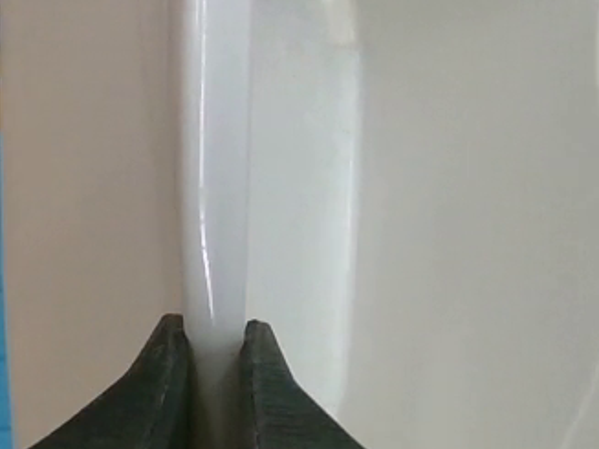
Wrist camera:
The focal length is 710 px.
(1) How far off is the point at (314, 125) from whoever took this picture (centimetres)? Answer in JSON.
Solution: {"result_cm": 33.8}
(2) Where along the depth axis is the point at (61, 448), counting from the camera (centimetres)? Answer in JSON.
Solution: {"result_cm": 7.8}
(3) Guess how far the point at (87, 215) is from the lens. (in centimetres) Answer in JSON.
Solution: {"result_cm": 19.2}
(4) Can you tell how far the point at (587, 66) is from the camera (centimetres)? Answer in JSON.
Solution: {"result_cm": 29.7}
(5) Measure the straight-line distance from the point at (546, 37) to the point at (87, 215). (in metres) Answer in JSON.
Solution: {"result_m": 0.211}
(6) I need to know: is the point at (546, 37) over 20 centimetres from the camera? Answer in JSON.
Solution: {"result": true}
